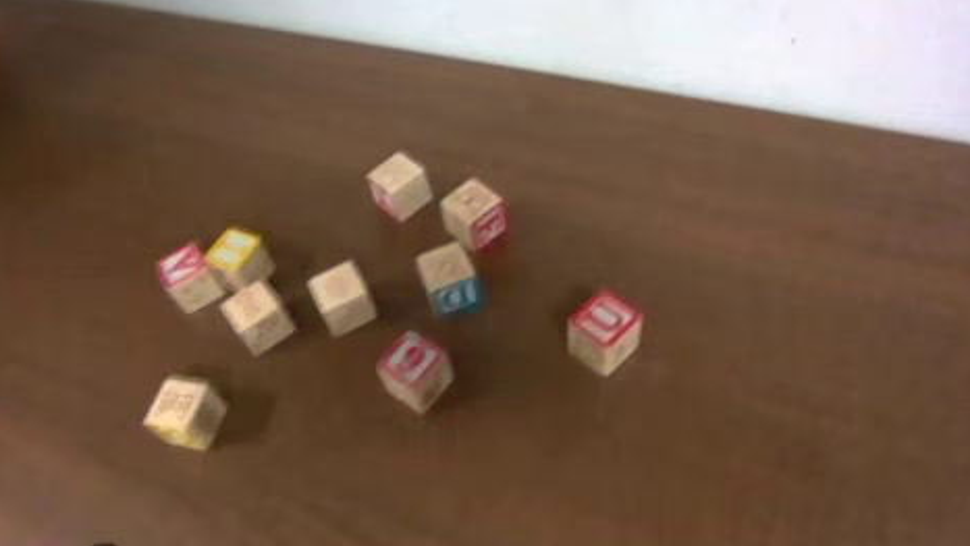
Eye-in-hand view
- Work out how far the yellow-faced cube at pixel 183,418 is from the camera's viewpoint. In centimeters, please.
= 38.8
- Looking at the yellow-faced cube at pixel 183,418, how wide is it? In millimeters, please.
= 38
